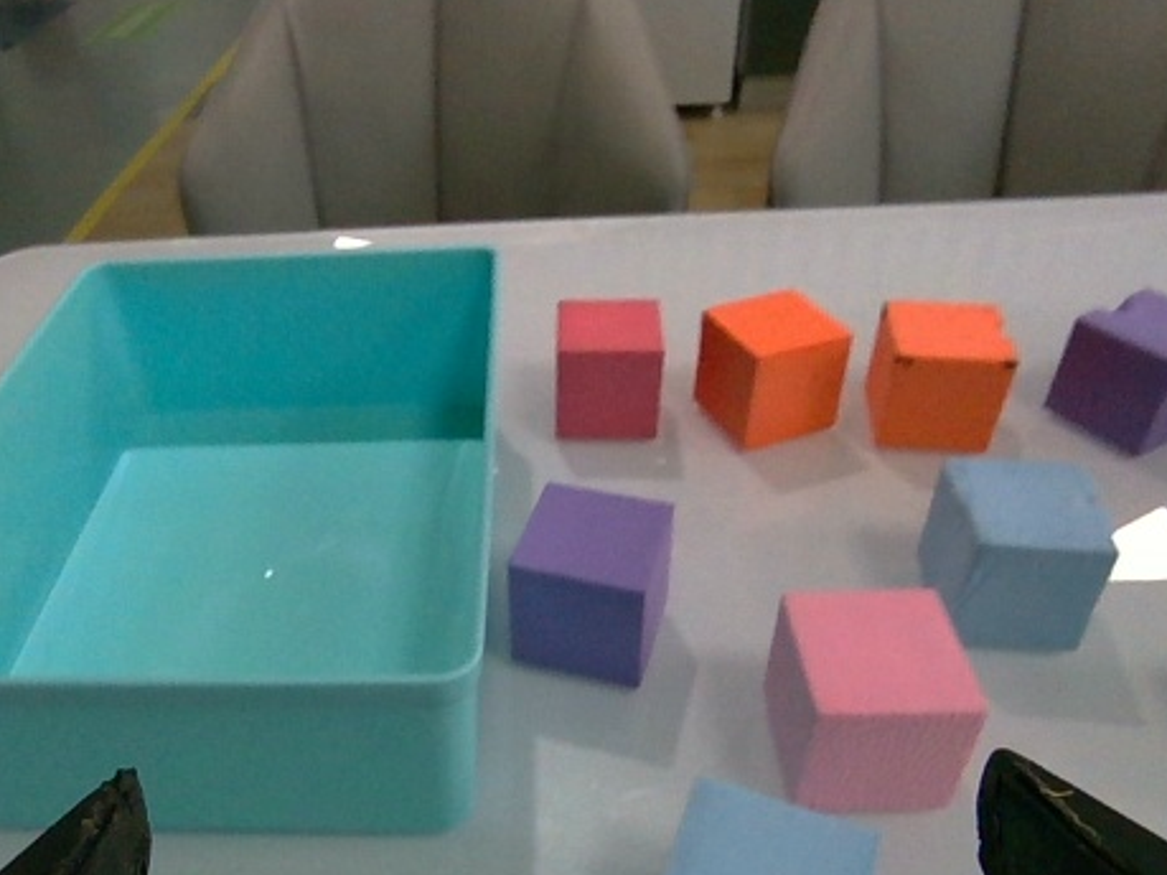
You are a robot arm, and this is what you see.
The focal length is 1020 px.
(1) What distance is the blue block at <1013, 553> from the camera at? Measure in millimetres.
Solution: Its depth is about 409 millimetres.
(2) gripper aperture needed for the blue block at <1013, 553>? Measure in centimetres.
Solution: Roughly 8.3 centimetres.
